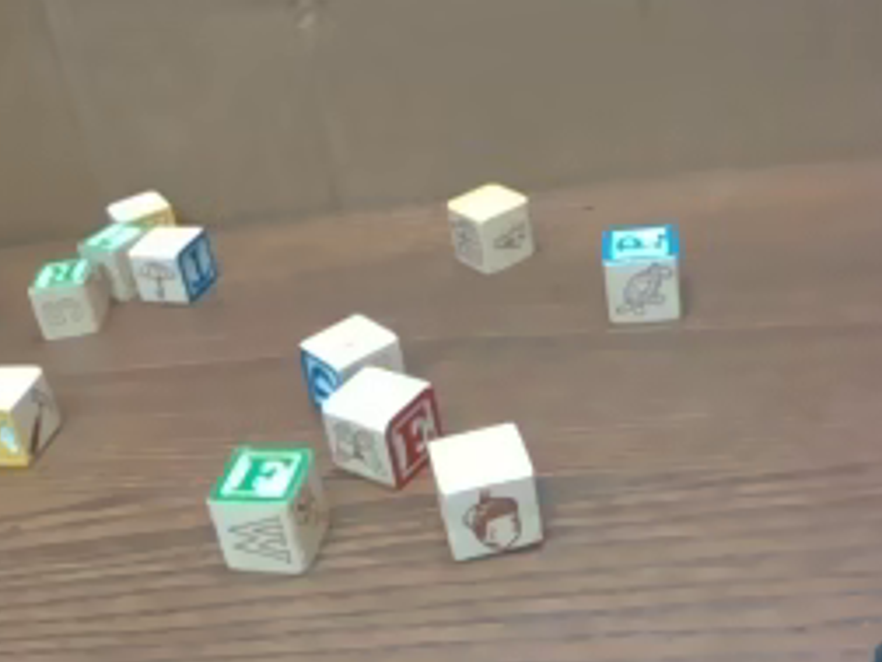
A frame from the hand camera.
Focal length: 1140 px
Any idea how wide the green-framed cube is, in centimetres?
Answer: 3.9cm
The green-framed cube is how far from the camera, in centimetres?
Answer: 37.8cm
